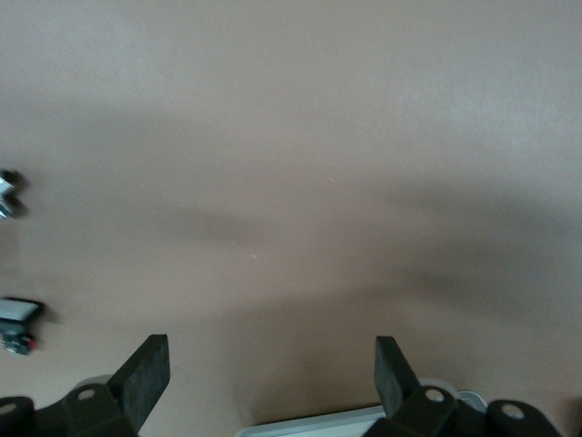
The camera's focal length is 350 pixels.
Which is the closer of the two, point (432,228) or point (380,354)? -> point (380,354)
Straight-line distance, point (380,354) to point (54,281)? -> 14.8 inches
Compute the depth of point (349,301) in camera coordinates. -> 14.8 inches
Work out which of point (517,76) and point (34,348) is closer to the camera. -> point (517,76)
Checking: how far is point (54,281) from my camera right now? -> 14.9 inches
